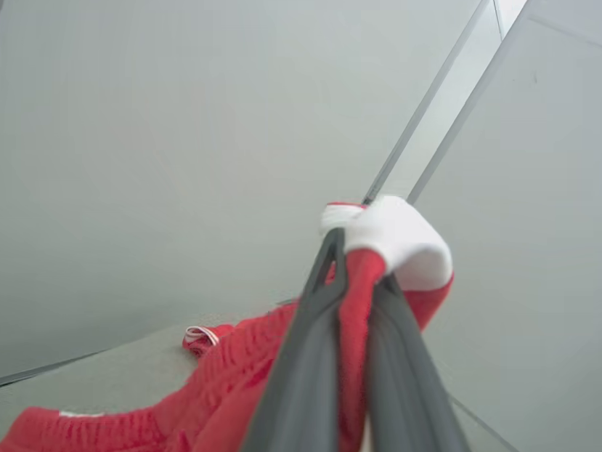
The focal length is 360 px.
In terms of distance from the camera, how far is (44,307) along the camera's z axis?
638mm

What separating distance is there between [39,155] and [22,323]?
11.72 inches

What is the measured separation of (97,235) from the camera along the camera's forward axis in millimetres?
626

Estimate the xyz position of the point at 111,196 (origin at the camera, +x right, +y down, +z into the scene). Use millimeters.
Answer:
(-292, -47, 602)

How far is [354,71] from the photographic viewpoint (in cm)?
79.6

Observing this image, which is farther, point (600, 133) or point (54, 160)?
point (600, 133)

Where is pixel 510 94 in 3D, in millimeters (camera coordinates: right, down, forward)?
(478, -303, 737)

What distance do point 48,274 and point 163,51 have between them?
0.383m

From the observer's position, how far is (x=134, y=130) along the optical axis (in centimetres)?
56.2

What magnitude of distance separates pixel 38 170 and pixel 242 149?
0.318 metres

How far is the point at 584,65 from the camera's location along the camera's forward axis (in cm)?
64.2

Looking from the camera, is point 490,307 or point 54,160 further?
point 490,307

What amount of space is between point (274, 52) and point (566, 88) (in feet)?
2.009

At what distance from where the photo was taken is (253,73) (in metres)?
0.634

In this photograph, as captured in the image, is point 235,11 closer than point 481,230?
Yes

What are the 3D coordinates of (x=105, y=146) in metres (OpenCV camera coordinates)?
(-0.275, -0.115, 0.548)

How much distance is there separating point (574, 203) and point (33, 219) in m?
0.933

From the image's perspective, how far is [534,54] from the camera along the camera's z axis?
704 millimetres

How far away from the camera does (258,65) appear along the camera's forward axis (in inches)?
24.92

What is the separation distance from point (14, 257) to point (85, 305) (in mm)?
168

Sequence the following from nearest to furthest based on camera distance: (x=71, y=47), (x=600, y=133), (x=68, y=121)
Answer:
1. (x=71, y=47)
2. (x=68, y=121)
3. (x=600, y=133)

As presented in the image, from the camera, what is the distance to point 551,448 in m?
0.669

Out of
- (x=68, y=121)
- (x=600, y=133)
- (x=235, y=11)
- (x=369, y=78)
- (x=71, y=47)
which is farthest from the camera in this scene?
(x=369, y=78)
